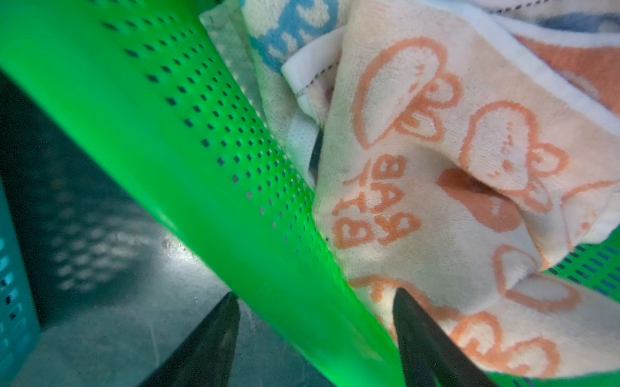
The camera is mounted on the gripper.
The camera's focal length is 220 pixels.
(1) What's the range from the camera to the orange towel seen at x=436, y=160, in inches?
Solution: 4.5 in.
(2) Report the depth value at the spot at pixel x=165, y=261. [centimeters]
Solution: 16.2 cm.
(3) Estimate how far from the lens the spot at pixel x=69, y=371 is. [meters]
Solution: 0.170 m.
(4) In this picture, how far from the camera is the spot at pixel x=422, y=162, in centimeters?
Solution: 11.6 cm.
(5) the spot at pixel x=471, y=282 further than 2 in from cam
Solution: Yes.
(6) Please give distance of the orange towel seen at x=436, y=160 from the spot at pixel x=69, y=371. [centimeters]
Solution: 30.1 cm.
